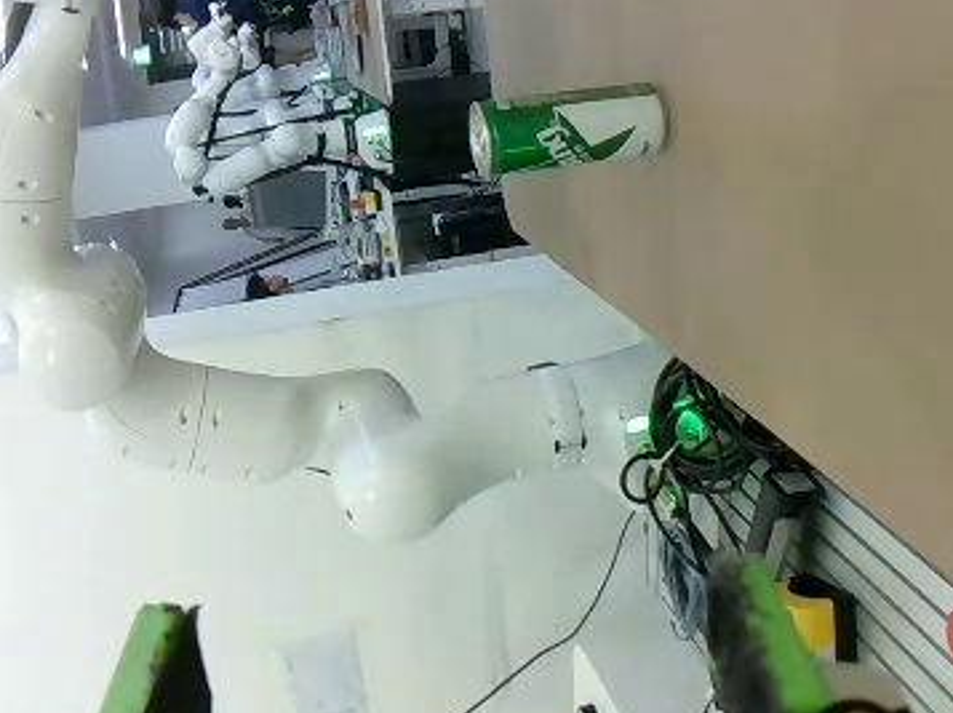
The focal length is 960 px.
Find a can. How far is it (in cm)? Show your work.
Position in the image: (593, 126)
Edges: (470, 141), (663, 117)
Span in the image = √((663 - 470)² + (141 - 117)²) = 194 px
Physical span ≈ 13.7 cm
Distance = focal length × physical span / span in the image = 960 × 13.7 / 194 = 67.8 cm
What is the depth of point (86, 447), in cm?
190.0
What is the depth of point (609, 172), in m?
0.789
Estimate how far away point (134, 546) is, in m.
1.984
